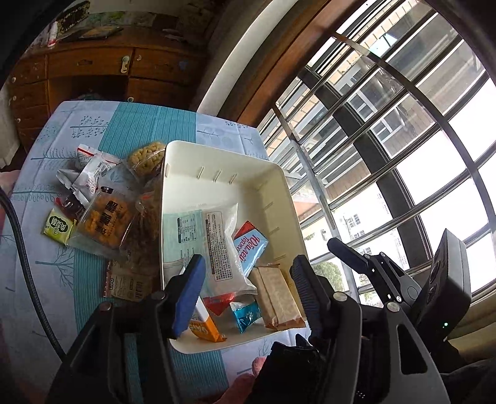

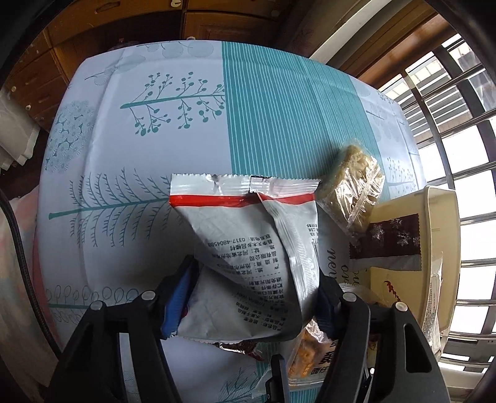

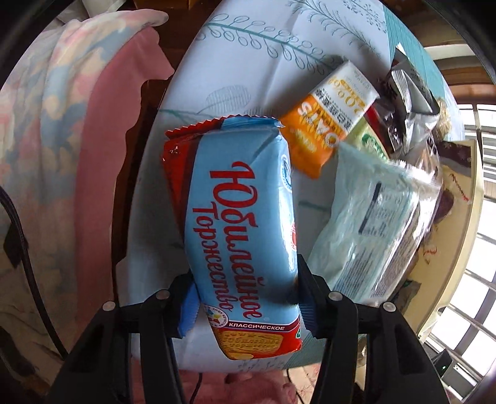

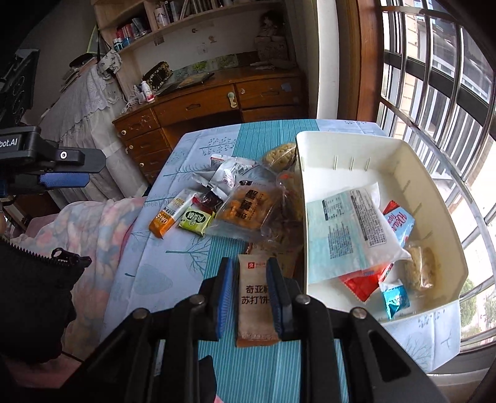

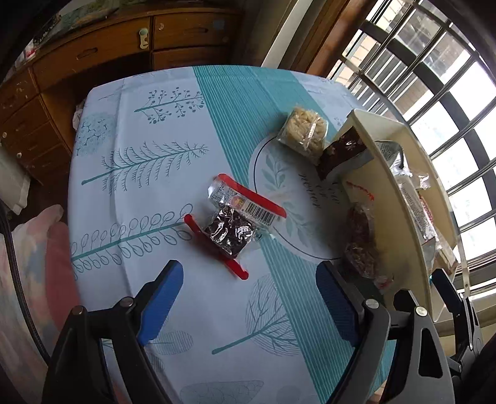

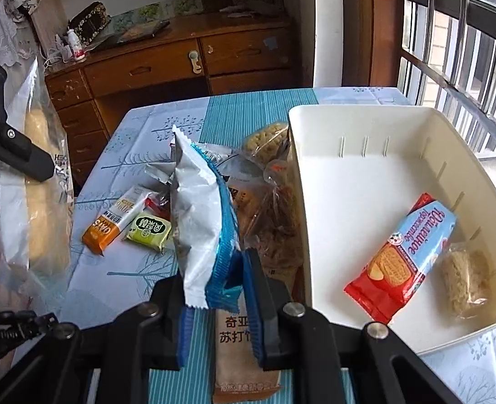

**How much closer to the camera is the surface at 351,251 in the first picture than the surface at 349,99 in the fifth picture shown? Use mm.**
240 mm

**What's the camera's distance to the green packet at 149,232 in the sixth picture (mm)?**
330 mm

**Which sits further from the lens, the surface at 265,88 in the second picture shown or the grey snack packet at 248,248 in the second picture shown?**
the surface at 265,88 in the second picture shown

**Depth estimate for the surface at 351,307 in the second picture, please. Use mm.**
66 mm

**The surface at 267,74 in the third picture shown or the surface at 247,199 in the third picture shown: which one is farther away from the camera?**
the surface at 267,74 in the third picture shown

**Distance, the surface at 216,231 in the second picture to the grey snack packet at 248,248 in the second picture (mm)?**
17 mm

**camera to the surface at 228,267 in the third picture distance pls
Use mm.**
80 mm

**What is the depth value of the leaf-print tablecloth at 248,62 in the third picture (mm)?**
112 mm

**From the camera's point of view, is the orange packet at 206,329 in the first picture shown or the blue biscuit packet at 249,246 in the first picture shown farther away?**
the blue biscuit packet

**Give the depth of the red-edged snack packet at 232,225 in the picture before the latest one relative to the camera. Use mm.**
178 mm

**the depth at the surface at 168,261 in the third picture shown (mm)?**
135 mm

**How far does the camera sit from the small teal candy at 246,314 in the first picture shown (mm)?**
270 mm

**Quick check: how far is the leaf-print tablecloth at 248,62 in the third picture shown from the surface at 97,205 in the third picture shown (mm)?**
156 mm

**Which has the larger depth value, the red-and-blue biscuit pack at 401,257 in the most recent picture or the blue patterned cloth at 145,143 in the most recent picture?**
the blue patterned cloth

